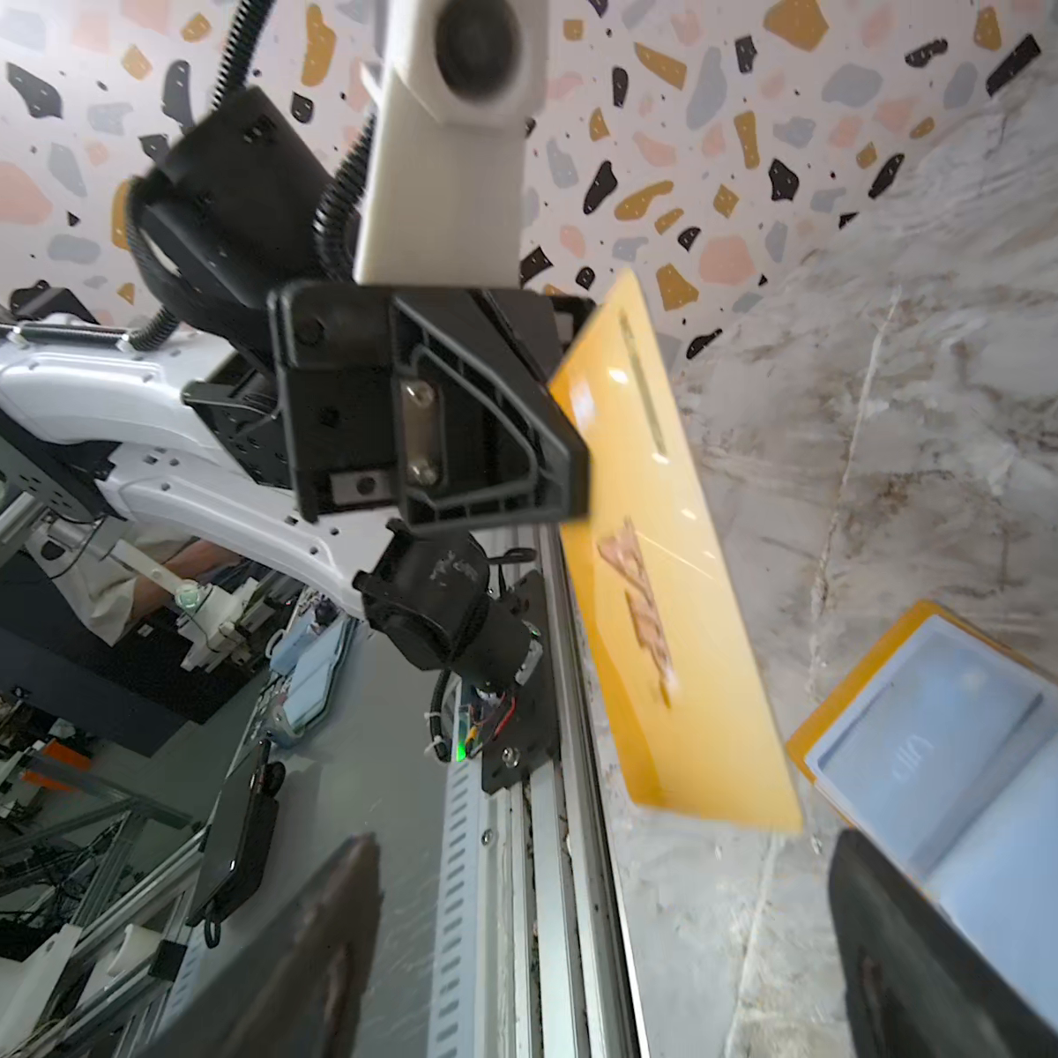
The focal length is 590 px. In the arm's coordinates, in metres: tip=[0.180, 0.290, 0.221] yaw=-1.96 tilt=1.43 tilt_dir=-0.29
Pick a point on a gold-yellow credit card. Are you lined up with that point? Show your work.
Gold-yellow credit card: pixel (667, 567)
Spot straight below the gripper: below the picture
Gap right in the picture ≈ 0.027 m
Gap up in the picture ≈ 0.032 m
Picture right, in the arm's axes = (cos(yaw), sin(yaw)) = (cos(-1.96), sin(-1.96)) = (-0.379, -0.925)
Picture up, in the arm's axes = (-sin(yaw), cos(yaw)) = (0.925, -0.379)
Move = gap right · picture right + gap up · picture up = 0.027 · (-0.379, -0.925) + 0.032 · (0.925, -0.379) = (0.019, -0.037) m
Goal = tip + move = (0.180, 0.290) + (0.019, -0.037) = (0.199, 0.253) m
Distance to move = √(0.019² + (-0.037)²) = 0.042 m
Lined up (within 0.02 m)? 0.042 ≥ 0.02, so no
